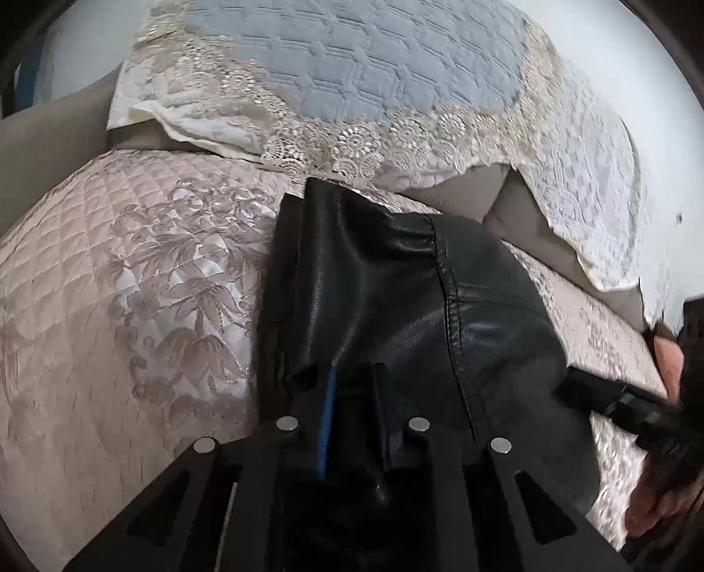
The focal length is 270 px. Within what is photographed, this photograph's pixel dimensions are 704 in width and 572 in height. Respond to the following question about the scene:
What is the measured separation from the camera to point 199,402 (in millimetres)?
108

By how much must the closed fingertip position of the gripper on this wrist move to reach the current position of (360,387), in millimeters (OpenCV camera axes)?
(5, 1, -20)

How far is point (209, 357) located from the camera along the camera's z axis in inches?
4.98

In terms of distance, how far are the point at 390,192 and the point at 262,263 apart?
0.894 feet

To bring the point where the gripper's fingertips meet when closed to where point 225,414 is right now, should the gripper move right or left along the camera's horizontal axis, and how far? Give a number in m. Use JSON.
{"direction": "left", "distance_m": 0.057}

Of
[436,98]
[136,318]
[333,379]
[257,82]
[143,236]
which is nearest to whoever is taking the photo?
[333,379]

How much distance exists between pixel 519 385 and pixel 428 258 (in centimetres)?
9.1

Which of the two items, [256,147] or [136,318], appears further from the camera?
[256,147]

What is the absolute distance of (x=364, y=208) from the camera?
0.146 meters

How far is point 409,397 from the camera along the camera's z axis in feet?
0.371

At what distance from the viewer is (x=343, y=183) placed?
1.123 ft

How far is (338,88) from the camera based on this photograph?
0.907 ft

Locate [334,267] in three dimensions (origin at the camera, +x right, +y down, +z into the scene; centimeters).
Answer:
(-0.7, -1.7, 13.3)

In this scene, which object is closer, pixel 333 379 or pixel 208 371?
pixel 333 379

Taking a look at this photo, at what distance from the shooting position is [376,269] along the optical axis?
0.472 ft

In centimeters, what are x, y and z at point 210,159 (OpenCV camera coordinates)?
(-18.2, -18.8, 28.9)

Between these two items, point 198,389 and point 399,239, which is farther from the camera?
point 399,239

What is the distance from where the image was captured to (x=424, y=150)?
1.094 feet

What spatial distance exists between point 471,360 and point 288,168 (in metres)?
0.313

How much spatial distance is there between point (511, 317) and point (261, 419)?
0.154 meters

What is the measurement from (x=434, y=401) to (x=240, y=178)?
0.975 ft

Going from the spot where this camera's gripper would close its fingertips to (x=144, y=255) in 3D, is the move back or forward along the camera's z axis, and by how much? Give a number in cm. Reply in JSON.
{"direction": "forward", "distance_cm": 2.2}

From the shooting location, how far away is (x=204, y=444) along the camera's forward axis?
6.2 centimetres

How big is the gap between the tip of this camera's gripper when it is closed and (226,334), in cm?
7.1

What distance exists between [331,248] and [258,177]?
0.221 m

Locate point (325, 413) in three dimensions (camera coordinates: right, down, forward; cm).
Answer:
(-0.7, 3.4, 7.9)

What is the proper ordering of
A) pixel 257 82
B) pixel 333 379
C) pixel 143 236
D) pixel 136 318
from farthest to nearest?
pixel 257 82 → pixel 143 236 → pixel 136 318 → pixel 333 379
